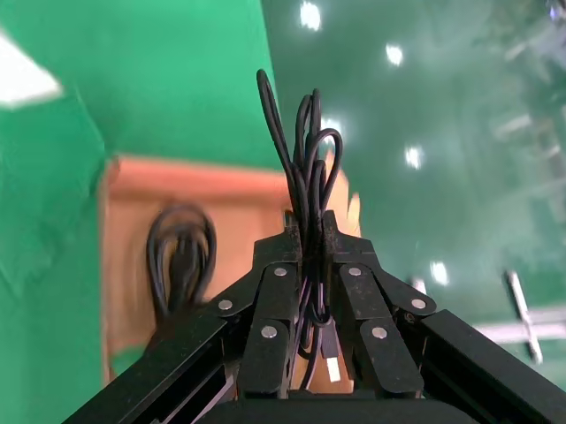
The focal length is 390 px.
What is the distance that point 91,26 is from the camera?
0.337 metres

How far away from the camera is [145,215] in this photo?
1.039 feet

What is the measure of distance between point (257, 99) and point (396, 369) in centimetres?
39.6

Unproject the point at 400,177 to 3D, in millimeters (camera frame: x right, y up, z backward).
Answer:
(531, 154, -1748)

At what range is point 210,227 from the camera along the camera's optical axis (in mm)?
340

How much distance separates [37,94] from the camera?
0.962 feet

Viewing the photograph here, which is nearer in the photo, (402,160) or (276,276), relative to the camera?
(276,276)

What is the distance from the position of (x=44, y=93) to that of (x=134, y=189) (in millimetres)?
99

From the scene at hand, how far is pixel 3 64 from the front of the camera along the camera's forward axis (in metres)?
0.284

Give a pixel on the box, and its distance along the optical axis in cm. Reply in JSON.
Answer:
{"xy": [138, 185], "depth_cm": 30.8}

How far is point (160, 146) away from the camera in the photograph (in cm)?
34.5

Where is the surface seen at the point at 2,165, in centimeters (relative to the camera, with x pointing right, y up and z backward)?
(-19.4, 3.2, -26.5)

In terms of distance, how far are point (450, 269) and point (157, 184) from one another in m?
1.705

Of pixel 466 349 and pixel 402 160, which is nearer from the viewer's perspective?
pixel 466 349

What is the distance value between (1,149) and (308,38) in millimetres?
1588

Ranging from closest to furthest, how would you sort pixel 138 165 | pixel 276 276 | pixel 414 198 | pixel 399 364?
1. pixel 399 364
2. pixel 276 276
3. pixel 138 165
4. pixel 414 198

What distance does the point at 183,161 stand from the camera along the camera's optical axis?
1.167 ft

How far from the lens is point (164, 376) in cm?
7.8
